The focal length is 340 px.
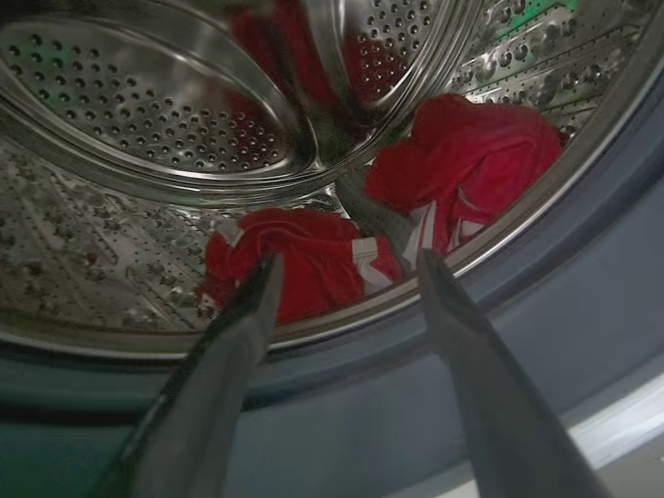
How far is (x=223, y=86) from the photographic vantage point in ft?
1.326

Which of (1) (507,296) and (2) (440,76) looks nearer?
(1) (507,296)

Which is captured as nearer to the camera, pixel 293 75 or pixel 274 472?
pixel 274 472

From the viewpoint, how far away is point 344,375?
0.189 meters

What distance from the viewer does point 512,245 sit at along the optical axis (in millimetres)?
199

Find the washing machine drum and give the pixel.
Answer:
(124,125)

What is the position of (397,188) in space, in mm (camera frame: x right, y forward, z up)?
(76, 390, 70)

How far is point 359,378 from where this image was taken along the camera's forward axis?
0.611 feet

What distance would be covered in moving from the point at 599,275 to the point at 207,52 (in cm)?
41.8

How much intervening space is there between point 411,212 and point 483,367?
0.308 m

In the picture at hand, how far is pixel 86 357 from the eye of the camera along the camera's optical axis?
5.96 inches

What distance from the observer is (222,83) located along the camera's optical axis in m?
0.402

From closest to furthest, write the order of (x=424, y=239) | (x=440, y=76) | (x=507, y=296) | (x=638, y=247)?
(x=638, y=247) < (x=507, y=296) < (x=424, y=239) < (x=440, y=76)

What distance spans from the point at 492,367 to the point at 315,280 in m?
0.273

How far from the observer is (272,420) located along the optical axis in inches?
6.57

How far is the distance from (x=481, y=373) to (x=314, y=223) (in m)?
0.318

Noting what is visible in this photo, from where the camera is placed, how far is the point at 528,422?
55mm

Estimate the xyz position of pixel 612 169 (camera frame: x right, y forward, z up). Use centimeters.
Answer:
(14.2, 15.9, 4.0)
